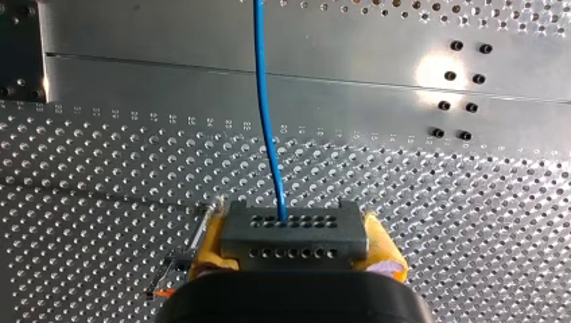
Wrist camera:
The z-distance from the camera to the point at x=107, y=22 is 405 mm.
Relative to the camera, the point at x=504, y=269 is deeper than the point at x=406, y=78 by 72 mm.
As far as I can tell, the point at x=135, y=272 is 493 mm from the camera.
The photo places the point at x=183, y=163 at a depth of 450 mm.
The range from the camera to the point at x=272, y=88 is 425 mm.
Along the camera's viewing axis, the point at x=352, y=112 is 434 mm out.
